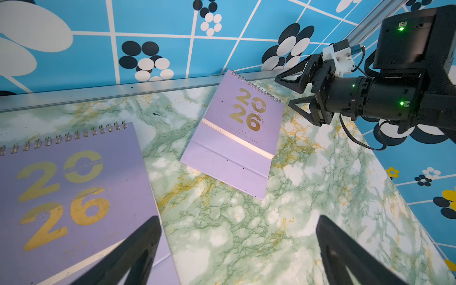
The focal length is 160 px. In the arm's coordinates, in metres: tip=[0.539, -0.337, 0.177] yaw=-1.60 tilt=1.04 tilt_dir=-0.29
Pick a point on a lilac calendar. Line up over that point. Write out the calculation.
Lilac calendar: at (78, 199)
Where the gripper would land: (191, 228)
Error right in the image ≈ -0.127 m
Error up in the image ≈ 0.025 m
Image right, in the arm's axes = (cos(yaw), sin(yaw)) = (cos(-1.60), sin(-1.60)) = (-0.029, -1.000)
Image up, in the arm's axes = (-sin(yaw), cos(yaw)) = (1.000, -0.029)
Move = error right × image right + error up × image up = -0.127 × (-0.029, -1.000) + 0.025 × (1.000, -0.029) = (0.029, 0.126) m
Goal = tip + move = (0.539, -0.337) + (0.029, 0.126) = (0.568, -0.211) m
Length of the move = √(0.029² + 0.126²) = 0.129 m
Lined up already (within 0.02 m)? 0.129 ≥ 0.02, so no
